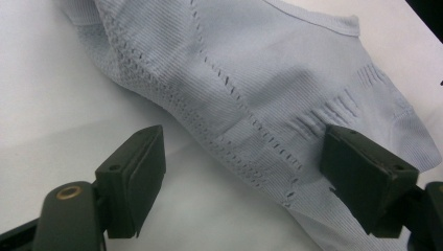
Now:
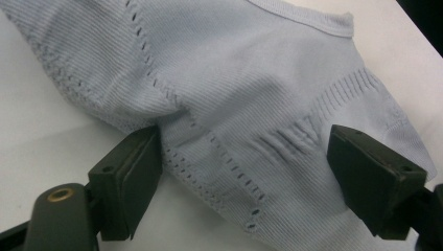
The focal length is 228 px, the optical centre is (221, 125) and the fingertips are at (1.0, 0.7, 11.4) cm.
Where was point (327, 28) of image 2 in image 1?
[337, 29]
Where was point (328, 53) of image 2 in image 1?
[342, 50]
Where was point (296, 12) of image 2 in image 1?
[310, 15]
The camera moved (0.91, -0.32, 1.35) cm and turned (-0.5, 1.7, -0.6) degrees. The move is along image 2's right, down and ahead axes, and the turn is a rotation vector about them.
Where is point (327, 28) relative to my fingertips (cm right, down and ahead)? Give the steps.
Match in image 1: (337, 29)
Lens distortion: small
Corrected for the turn = (337, 29) rotated by (0.5, -1.7, 0.6) degrees = (330, 29)
Shift in x = 330 - 327 = 3 px, too small to triangulate
Estimated depth ≈ 12.1 cm
Right of the camera = (x - centre x) × depth / focal length = (327 - 221) × 12.1 / 228 = 5.6 cm
Down from the camera = (y - centre y) × depth / focal length = (28 - 125) × 12.1 / 228 = -5.1 cm
From the fingertips = (right, down, depth) - fingertips = (5.6, -5.1, 12.1) - (1.0, 0.7, 11.4) = (4.6, -5.8, 0.7) cm
Would the fingertips close on that exact spot? no
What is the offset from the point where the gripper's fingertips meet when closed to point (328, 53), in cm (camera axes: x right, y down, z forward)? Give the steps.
Match in image 1: (342, 50)
Lens distortion: small
Corrected for the turn = (342, 50) rotated by (0.5, -1.7, 0.6) degrees = (335, 50)
Shift in x = 335 - 328 = 7 px, too small to triangulate
Estimated depth ≈ 11.8 cm
Right of the camera = (x - centre x) × depth / focal length = (328 - 221) × 11.8 / 228 = 5.5 cm
Down from the camera = (y - centre y) × depth / focal length = (53 - 125) × 11.8 / 228 = -3.7 cm
From the fingertips = (right, down, depth) - fingertips = (5.5, -3.7, 11.8) - (1.0, 0.7, 11.4) = (4.5, -4.4, 0.4) cm
Would the fingertips close on that exact spot? no
